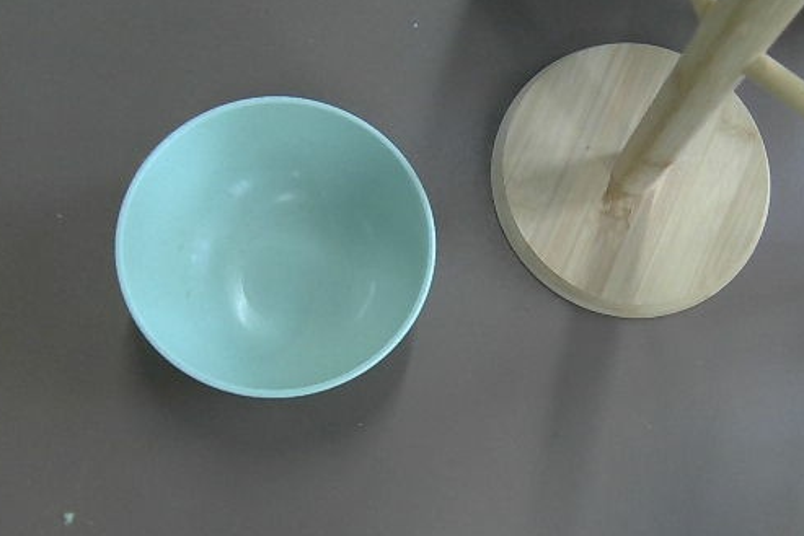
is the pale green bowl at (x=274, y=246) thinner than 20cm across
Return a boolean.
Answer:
true
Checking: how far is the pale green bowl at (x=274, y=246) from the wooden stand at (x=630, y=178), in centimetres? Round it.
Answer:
18cm
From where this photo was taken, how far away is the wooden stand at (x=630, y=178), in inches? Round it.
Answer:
15in
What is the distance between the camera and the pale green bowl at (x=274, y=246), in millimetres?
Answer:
370mm
